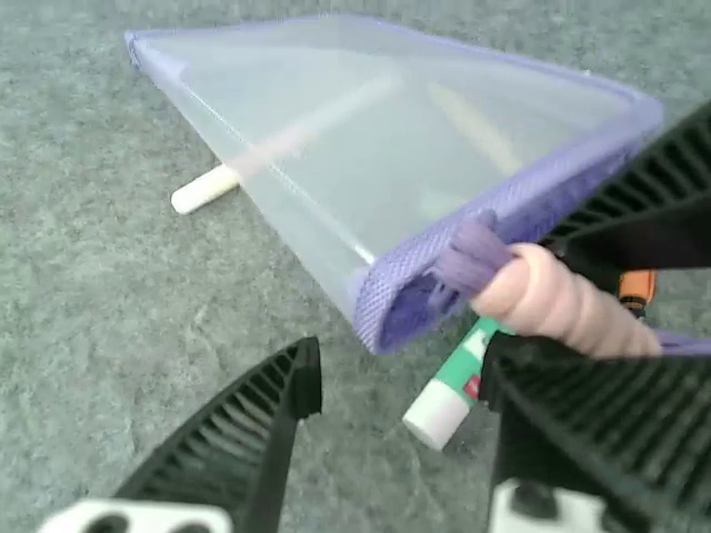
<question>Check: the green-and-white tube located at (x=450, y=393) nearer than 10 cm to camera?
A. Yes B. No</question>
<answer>B</answer>
